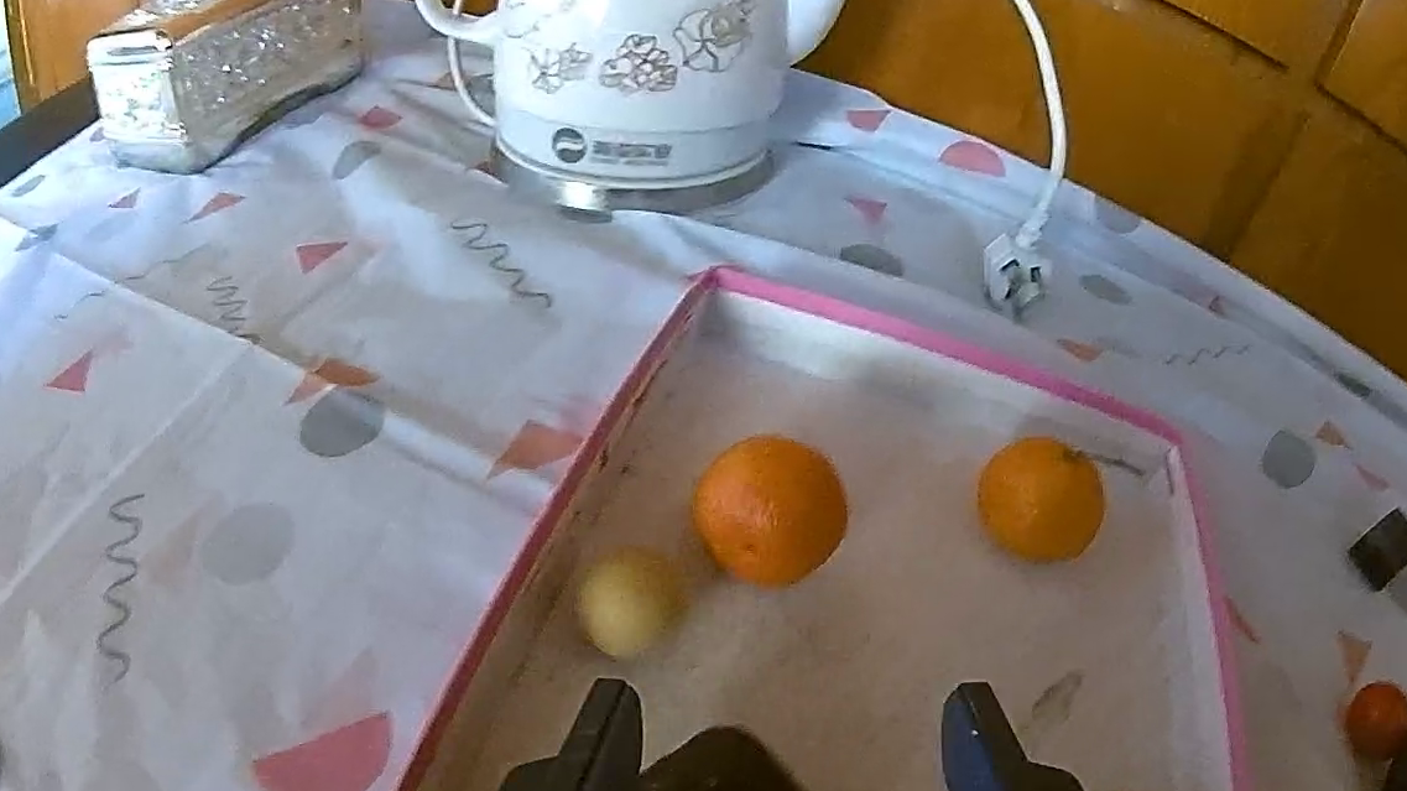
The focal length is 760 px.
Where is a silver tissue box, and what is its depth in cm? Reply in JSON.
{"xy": [218, 61], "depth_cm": 28.8}
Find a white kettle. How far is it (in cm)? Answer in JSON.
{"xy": [646, 30], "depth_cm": 27.1}
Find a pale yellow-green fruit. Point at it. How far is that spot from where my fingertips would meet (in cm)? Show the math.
Where the fingertips would meet: pixel (785, 693), depth ≈ 13.1 cm
Pale yellow-green fruit: pixel (626, 600), depth ≈ 17.1 cm
Ahead = object depth - fingertip depth = 17.1 - 13.1 = 4.0 cm
Right of the fingertips ≈ -3.6 cm
Down from the fingertips ≈ -1.1 cm
Distance = sqrt(ahead^2 + right^2 + down^2) = sqrt(4.0^2 + (-3.6)^2 + (-1.1)^2) = 5.5 cm
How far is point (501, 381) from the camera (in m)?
0.243
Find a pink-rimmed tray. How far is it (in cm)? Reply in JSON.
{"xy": [597, 440], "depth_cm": 19.6}
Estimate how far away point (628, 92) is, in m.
0.290
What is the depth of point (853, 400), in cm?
26.7
